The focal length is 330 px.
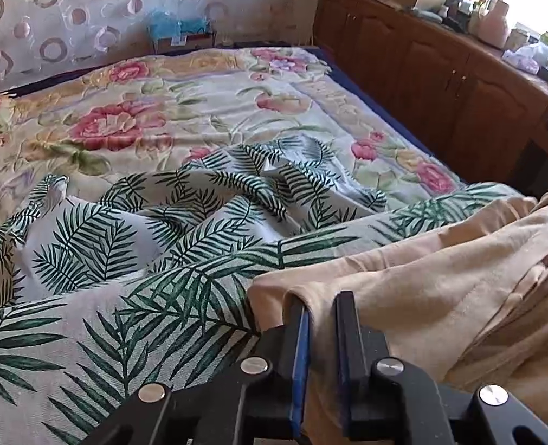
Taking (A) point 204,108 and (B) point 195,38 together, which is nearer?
(A) point 204,108

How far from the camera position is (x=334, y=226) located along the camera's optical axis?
0.227 m

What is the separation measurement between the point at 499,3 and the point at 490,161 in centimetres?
76.6

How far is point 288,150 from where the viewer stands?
70.6 cm

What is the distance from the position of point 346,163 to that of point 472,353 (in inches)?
24.46

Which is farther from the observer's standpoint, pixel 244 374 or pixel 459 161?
pixel 459 161

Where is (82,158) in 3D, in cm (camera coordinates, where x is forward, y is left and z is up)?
(62.6, 41.7, 13.3)

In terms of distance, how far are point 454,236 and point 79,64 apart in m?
1.811

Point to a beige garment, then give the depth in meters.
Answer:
(443, 290), 0.122 meters

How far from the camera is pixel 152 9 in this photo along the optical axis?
4.467ft

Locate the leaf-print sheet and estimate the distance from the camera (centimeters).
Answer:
[90, 236], 42.9 centimeters

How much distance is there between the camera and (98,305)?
6.49 inches

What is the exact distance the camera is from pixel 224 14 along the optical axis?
5.020ft

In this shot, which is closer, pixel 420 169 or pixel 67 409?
pixel 67 409

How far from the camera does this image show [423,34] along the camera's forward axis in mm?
1174

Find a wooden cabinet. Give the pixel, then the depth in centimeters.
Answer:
(443, 73), 115.8 centimeters

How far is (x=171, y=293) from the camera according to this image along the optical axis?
176 mm

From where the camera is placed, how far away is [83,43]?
129.9 centimetres

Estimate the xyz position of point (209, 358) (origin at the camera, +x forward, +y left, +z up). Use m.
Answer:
(0.155, 0.034, -0.067)

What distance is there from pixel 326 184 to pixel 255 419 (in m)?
0.472
